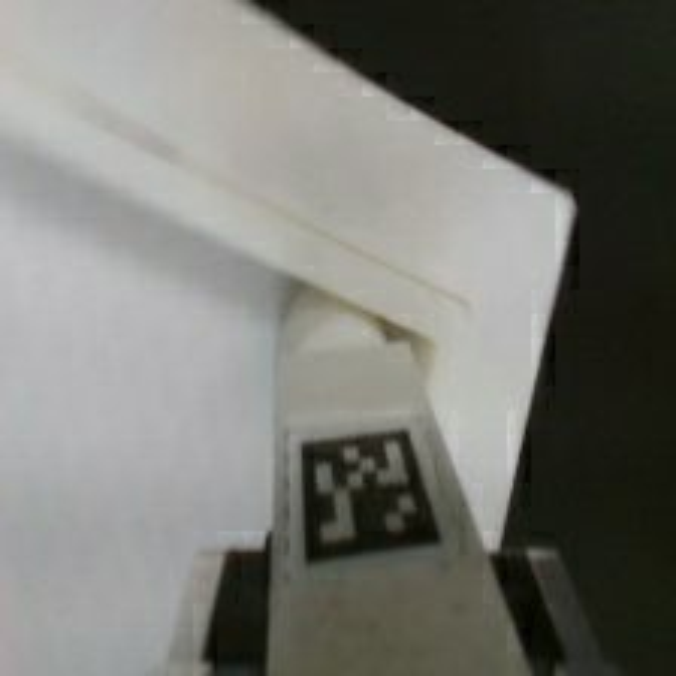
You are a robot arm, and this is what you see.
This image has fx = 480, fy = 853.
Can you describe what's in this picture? A pale gripper part with a square black-and-white marker reaches toward the corner of a white object, with a dark area on the right.
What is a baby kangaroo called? A joey
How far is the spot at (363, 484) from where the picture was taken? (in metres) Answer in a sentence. The camera sees the spot at (363, 484) at a depth of 0.075 m.
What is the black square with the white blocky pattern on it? It is a printed square marker, like the tags cameras use for tracking.
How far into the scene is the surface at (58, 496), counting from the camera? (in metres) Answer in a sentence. In camera coordinates, the surface at (58, 496) has a depth of 0.141 m.
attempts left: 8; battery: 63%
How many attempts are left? There are 8 attempts left.
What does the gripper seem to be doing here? It seems to be reaching against or holding the edge of a white, flat-sided object.
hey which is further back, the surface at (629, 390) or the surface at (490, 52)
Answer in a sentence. Of the surface at (629, 390) and the surface at (490, 52), the one sitting further away is the surface at (629, 390).
